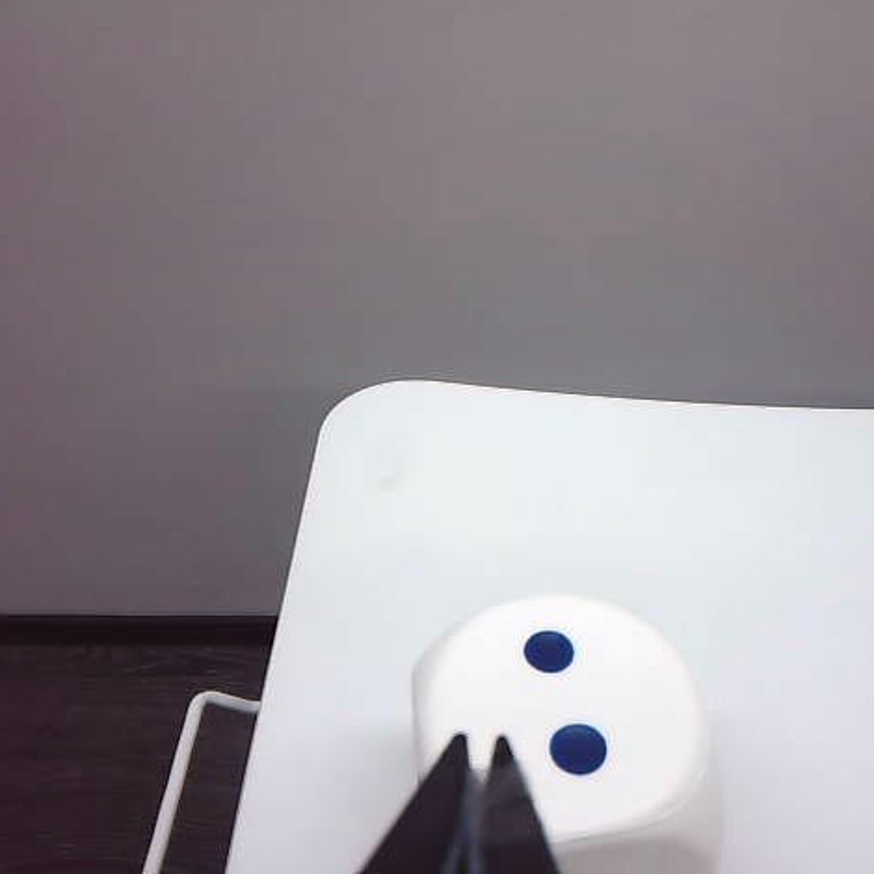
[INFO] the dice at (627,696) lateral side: right
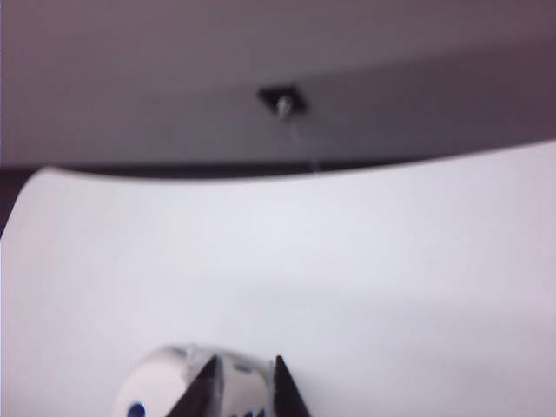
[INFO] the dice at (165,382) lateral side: left
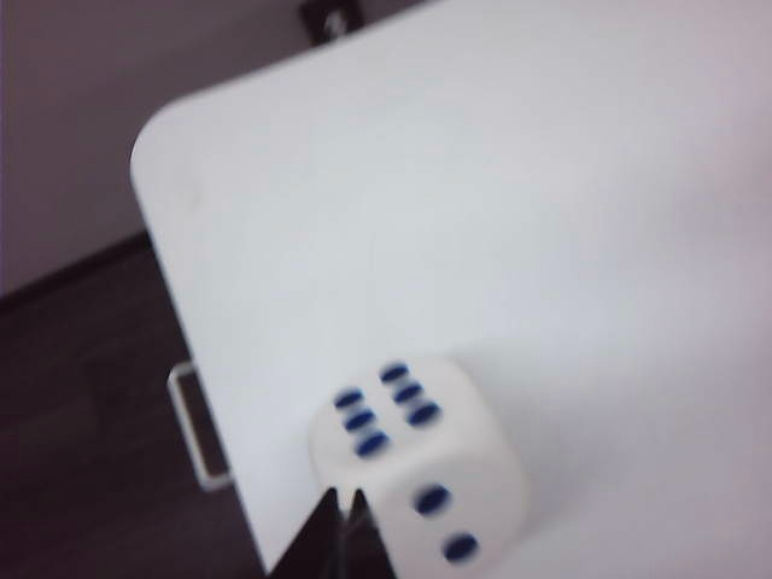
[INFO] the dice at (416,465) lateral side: right
